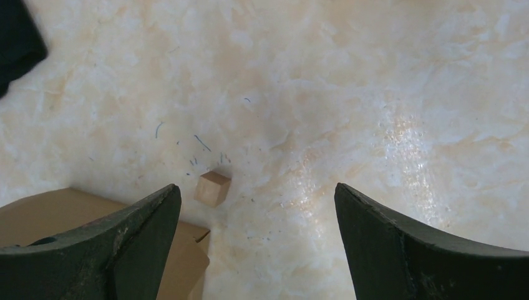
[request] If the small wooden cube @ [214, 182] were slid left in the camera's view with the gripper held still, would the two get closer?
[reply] no
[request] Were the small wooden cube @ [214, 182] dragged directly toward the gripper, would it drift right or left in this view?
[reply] right
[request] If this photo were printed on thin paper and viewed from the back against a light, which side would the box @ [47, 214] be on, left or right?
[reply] right
